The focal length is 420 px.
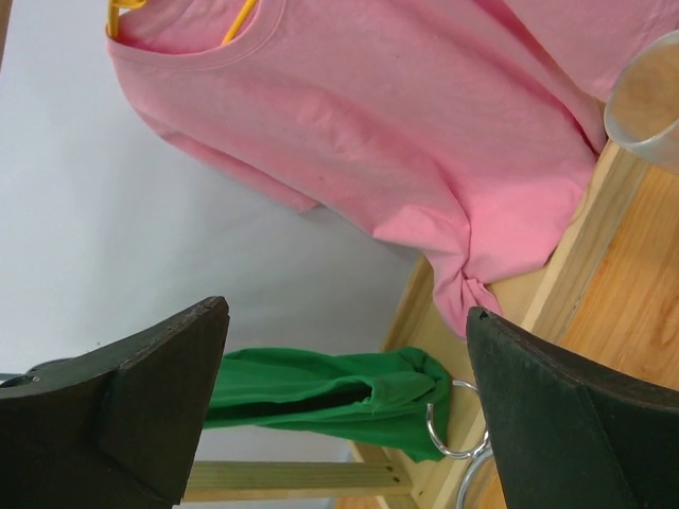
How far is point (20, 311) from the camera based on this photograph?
0.514 meters

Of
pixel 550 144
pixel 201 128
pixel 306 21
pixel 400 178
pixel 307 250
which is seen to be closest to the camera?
pixel 306 21

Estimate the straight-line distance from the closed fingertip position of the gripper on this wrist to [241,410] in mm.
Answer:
233

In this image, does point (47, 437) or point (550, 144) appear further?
point (550, 144)

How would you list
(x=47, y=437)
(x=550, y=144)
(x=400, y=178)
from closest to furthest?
1. (x=47, y=437)
2. (x=550, y=144)
3. (x=400, y=178)

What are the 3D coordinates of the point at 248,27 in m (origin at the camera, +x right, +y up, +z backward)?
(-0.078, 0.186, -0.330)

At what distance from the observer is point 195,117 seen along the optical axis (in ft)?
1.422

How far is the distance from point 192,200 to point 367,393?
344 mm

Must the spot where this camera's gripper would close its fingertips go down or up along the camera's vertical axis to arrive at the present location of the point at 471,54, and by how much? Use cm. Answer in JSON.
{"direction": "up", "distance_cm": 18.3}

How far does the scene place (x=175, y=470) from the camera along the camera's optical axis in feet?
0.357

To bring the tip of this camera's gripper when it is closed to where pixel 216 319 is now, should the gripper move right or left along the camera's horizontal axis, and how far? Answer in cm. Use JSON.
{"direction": "left", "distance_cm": 4.3}

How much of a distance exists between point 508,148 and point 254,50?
275mm

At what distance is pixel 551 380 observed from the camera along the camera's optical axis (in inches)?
3.43

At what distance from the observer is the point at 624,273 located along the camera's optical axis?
16.24 inches

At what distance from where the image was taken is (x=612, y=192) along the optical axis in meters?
0.410

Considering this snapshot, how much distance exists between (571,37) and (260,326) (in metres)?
0.523

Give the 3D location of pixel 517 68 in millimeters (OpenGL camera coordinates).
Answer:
(144, 160, -346)

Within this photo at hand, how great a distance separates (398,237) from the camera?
1.872 ft

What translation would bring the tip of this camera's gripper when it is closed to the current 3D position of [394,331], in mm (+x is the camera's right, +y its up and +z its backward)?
(77, -97, -506)

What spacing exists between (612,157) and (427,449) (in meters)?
0.396

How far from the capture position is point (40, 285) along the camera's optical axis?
0.513 metres

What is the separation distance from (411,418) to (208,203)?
377 mm

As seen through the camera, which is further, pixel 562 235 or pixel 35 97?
pixel 35 97

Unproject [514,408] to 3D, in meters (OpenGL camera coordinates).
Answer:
(0.043, -0.039, -0.106)

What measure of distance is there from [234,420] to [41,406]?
0.974ft

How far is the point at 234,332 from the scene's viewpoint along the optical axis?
62.6 centimetres

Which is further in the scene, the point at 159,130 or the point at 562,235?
the point at 159,130
